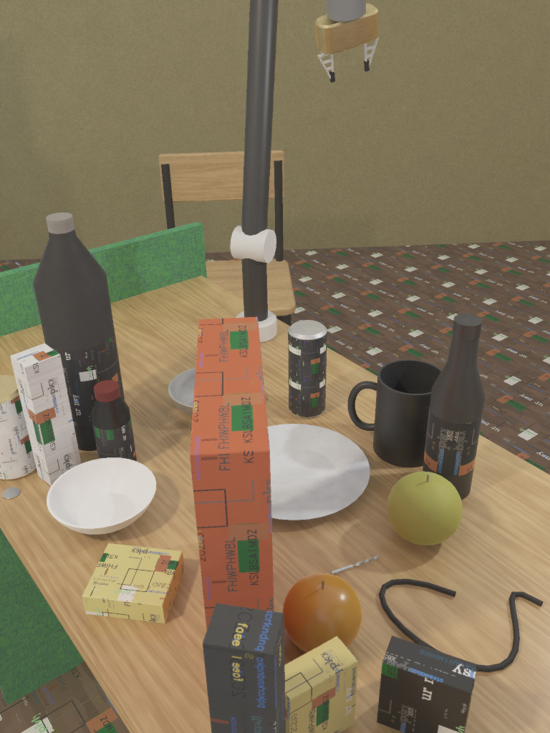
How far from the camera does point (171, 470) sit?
0.932 meters

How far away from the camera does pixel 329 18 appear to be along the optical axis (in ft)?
4.494

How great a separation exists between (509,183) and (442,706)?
11.972 ft

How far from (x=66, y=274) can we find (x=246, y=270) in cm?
37.8

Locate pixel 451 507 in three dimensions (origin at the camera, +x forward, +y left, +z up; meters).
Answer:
(0.774, -0.189, -0.151)

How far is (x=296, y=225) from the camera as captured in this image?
3.883 m

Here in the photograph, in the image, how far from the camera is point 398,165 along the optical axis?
3.748 meters

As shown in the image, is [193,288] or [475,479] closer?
[475,479]

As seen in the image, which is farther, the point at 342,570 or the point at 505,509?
the point at 505,509

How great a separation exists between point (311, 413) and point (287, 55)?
113.47 inches

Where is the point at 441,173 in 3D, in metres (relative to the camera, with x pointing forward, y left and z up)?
(3.782, -0.871, 1.010)

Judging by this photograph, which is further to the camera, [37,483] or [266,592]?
[37,483]

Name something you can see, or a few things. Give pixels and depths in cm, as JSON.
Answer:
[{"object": "mug", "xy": [399, 410], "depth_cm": 89.0}]

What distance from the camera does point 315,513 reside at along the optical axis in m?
0.838

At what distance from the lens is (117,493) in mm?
889

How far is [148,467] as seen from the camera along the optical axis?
93.9 cm

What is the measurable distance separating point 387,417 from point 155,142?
3053 mm

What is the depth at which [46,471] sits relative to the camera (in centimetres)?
89.5
